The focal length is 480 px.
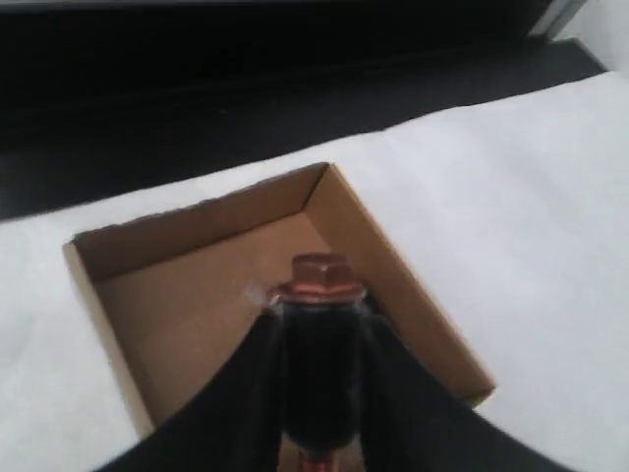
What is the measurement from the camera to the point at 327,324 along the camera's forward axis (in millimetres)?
103

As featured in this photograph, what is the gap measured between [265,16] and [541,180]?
0.745 feet

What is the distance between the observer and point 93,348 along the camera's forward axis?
21.4cm

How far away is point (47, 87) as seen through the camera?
0.290m

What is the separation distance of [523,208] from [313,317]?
10.59 inches

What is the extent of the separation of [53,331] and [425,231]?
0.675 feet

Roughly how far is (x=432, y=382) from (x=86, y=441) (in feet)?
0.557

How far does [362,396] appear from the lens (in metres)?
0.105

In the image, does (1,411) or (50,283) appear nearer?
(1,411)

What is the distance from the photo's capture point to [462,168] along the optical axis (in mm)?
332

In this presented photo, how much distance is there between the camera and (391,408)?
7.7cm

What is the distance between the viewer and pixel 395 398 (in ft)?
0.260

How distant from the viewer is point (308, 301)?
0.340ft

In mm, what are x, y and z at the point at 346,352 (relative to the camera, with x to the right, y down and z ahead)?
(7, 29, 104)

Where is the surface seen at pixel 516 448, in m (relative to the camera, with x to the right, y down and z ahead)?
(0.027, 0.031, 0.065)

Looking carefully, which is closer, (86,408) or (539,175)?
(86,408)

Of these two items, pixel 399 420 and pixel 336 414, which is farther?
pixel 336 414

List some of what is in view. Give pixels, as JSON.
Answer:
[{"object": "open cardboard box", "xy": [393, 266]}]
